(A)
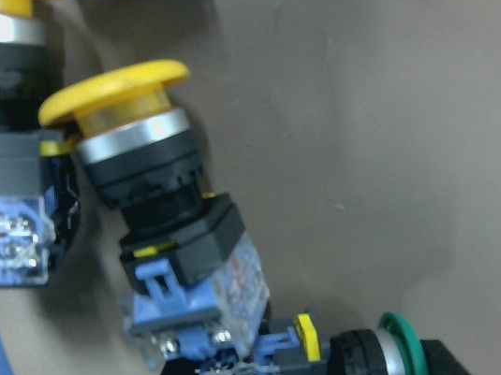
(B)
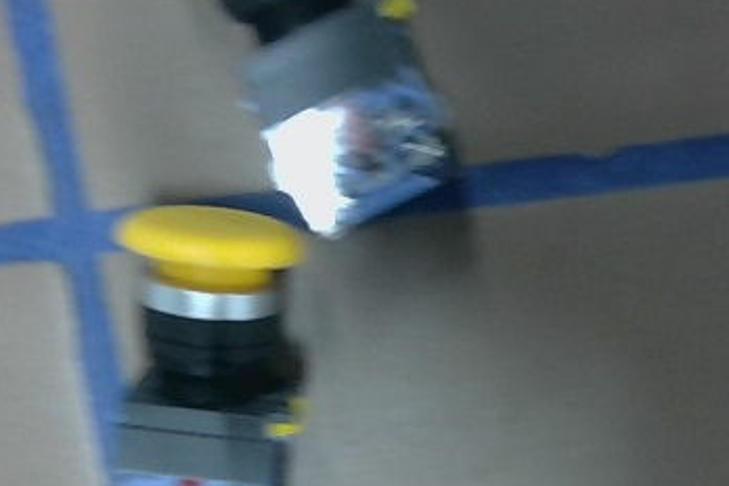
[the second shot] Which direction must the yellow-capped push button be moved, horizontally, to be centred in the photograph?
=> right
